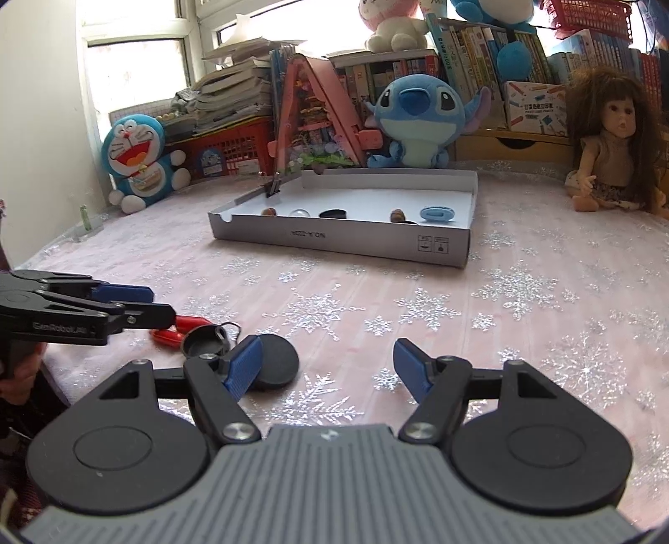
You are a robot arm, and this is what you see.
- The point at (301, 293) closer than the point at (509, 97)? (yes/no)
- Yes
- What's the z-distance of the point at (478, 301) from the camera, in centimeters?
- Somewhere near 21.1cm.
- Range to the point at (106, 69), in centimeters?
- Roughly 56.1cm.
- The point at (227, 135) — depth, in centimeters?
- It's 66.3cm away.
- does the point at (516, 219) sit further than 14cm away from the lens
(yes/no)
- Yes
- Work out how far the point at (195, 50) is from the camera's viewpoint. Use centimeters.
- Depth: 78.6cm.
